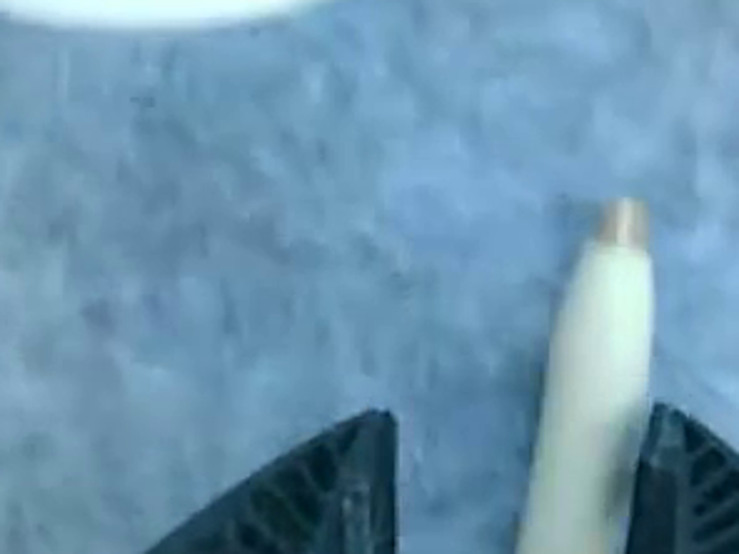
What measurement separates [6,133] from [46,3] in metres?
0.017

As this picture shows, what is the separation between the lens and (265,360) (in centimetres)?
13.9

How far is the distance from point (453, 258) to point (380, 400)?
0.063 ft

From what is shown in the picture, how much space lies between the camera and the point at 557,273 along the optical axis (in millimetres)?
129

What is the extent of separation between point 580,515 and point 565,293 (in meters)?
0.025

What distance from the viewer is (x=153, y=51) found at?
0.468ft

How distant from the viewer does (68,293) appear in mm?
146

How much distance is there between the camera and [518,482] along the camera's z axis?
0.131 metres

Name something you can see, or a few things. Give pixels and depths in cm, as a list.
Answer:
- cream pen (572, 465): 12.4 cm

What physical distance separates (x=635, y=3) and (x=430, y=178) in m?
0.031

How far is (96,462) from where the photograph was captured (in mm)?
145

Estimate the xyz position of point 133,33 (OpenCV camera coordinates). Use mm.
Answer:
(-29, -30, 143)

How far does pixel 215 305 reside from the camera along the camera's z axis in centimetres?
14.1

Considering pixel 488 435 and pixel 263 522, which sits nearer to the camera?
pixel 263 522

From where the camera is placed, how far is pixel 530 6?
0.426 ft

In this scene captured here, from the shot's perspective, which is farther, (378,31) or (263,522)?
(378,31)

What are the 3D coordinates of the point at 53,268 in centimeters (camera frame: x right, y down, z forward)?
(-4.0, -0.1, 14.7)

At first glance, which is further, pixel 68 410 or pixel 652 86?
pixel 68 410
